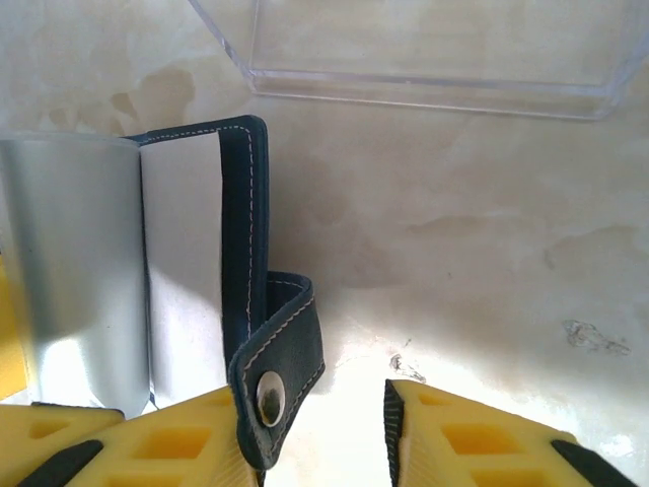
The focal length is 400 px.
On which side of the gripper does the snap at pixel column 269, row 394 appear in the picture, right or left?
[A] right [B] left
B
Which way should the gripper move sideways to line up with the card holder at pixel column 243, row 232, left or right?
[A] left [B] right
A
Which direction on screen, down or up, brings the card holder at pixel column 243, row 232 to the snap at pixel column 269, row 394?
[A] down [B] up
A
